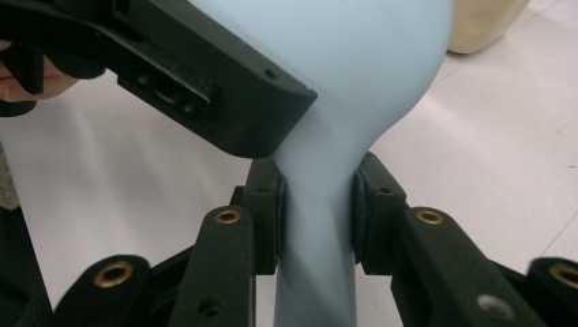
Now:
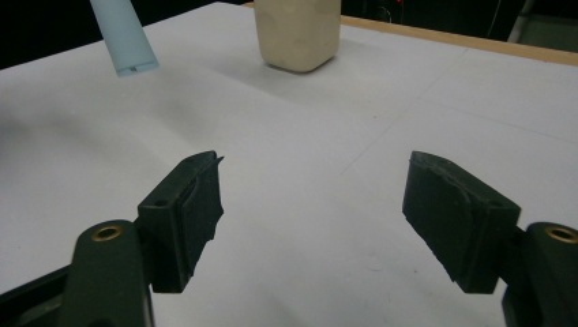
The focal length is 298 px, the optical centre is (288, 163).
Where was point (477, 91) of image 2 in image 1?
out of view
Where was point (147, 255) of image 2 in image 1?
on the gripper
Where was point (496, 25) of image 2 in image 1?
out of view
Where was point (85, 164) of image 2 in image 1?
[172, 156]
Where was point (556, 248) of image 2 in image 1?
on the gripper
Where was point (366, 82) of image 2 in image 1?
[550, 93]
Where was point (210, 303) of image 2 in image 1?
out of view
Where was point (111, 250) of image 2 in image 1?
on the gripper
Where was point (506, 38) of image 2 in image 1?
out of view
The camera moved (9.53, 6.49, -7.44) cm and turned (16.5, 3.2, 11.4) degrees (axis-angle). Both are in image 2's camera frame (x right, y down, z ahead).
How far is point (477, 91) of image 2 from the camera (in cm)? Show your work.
In image 1: out of view, so can't triangulate
Depth by eye ≈ 29.1 cm
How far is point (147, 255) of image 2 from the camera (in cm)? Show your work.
In image 1: it moves with the camera, so can't triangulate
Depth by eye ≈ 7.1 cm
